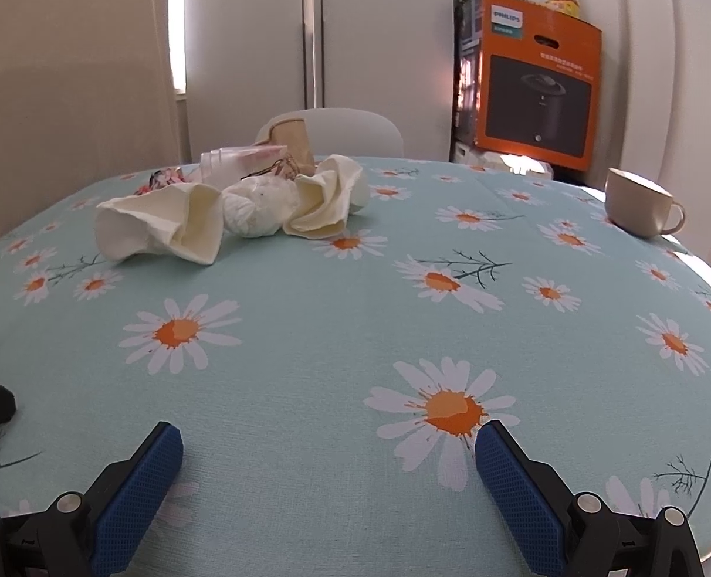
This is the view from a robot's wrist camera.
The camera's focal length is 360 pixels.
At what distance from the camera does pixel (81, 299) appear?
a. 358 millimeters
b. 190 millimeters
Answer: b
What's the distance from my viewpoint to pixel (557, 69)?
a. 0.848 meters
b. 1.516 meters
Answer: a
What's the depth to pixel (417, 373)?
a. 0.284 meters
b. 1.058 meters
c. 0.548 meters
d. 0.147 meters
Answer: d
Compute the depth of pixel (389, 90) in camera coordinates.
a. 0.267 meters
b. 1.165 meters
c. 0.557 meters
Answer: b
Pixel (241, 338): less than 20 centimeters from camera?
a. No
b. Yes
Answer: b
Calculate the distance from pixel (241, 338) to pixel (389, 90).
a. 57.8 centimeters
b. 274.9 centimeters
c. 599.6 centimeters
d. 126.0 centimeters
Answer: d
